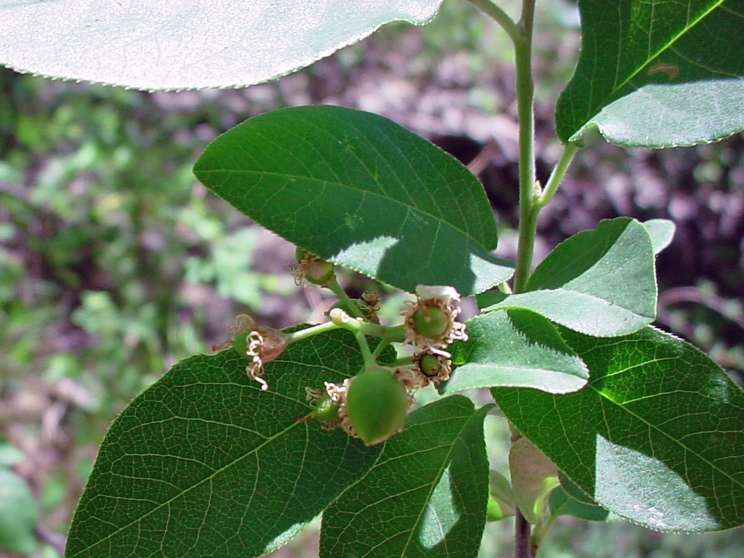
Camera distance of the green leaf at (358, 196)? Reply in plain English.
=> From the lens, the green leaf at (358, 196) is about 14.8 cm away.
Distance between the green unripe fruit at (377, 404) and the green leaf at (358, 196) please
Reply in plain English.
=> The distance of the green unripe fruit at (377, 404) from the green leaf at (358, 196) is about 2.8 cm.
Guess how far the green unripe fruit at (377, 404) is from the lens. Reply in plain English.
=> The green unripe fruit at (377, 404) lies at roughly 14.0 cm from the camera.
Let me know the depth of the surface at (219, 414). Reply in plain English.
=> The distance between the lens and the surface at (219, 414) is 14.9 cm.
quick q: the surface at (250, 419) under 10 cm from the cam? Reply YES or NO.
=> NO.
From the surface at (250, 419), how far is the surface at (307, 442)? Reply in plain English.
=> The direct distance between the surface at (250, 419) and the surface at (307, 442) works out to 0.8 cm.
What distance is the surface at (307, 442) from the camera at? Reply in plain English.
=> The estimated depth of the surface at (307, 442) from the camera is 15.0 cm.
